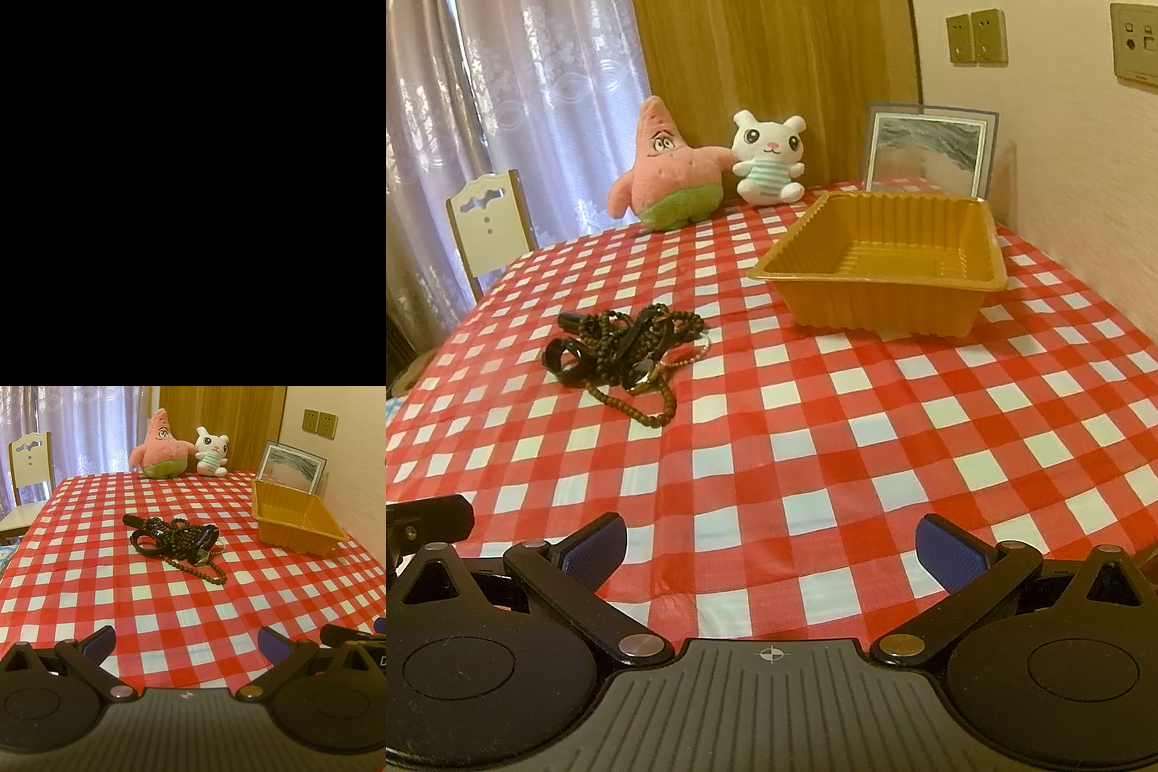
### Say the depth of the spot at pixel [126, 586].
approximately 31.2 cm

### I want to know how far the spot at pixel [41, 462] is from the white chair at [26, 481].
approximately 20.4 cm

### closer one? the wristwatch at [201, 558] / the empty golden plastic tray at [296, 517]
the wristwatch

